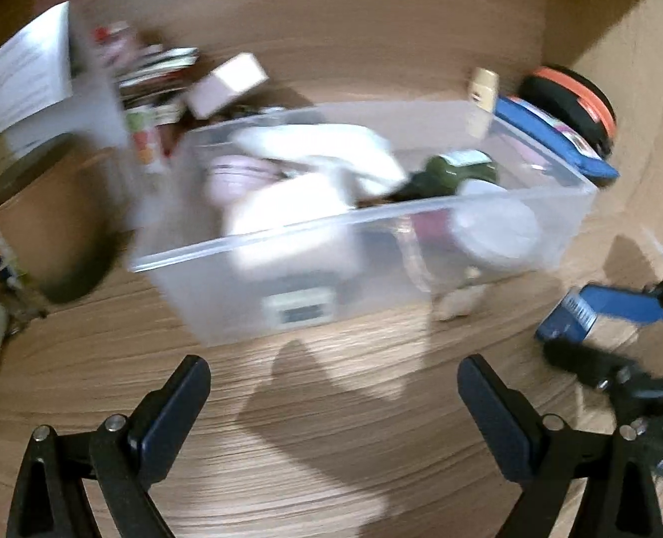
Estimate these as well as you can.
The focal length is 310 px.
From this vantage point, how far off is pixel column 364, row 106? Tell me briefly. -> About 23.1 cm.
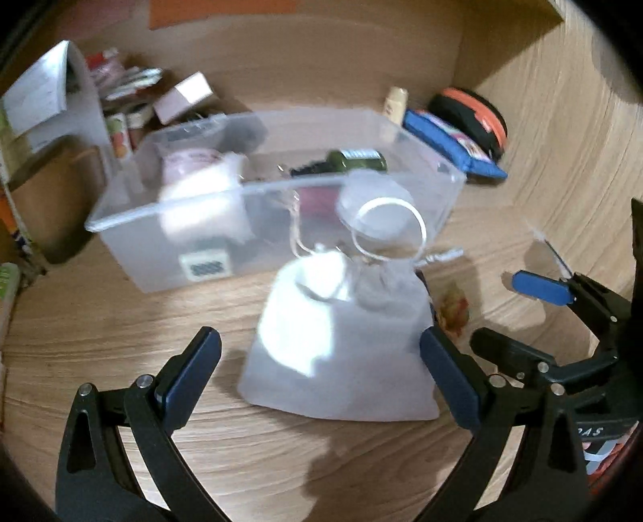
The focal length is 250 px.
From this vantage point, how far off is pixel column 368, row 111? Tell me briefly. -> About 25.1 cm.
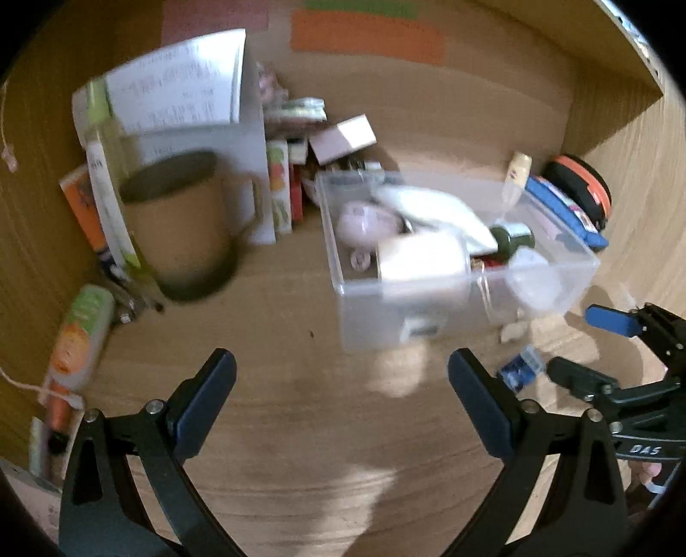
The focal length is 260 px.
From this vantage point, how far off is pixel column 339, row 116? Tell me briefly. -> About 30.8 cm.
